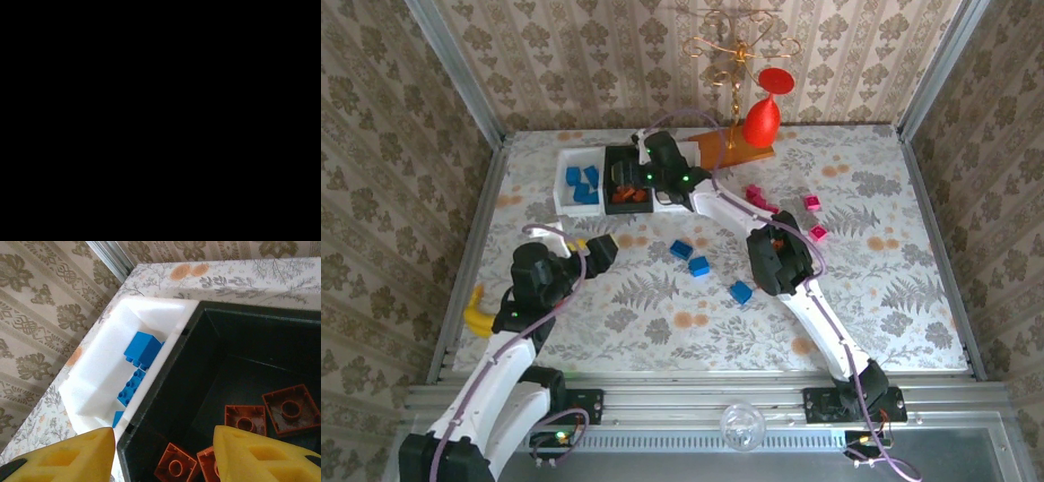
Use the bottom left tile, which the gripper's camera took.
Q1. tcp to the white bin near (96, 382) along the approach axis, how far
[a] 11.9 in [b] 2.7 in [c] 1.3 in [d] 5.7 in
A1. d

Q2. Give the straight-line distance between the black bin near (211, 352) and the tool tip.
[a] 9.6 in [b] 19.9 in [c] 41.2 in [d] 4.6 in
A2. d

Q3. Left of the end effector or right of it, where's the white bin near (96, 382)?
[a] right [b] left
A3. b

